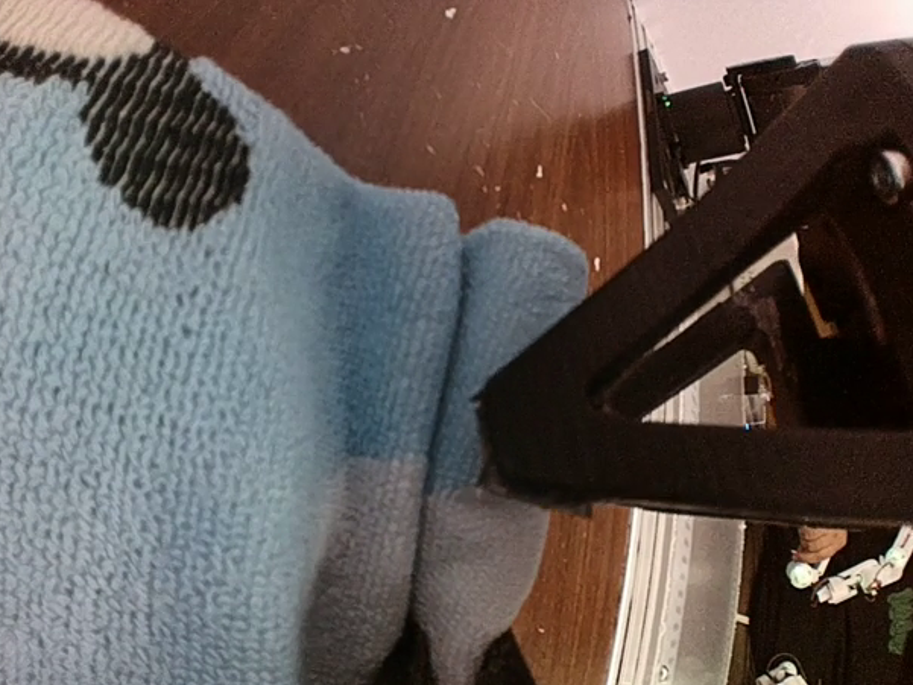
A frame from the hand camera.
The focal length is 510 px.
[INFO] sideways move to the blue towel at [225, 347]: Left by 2.8 centimeters.
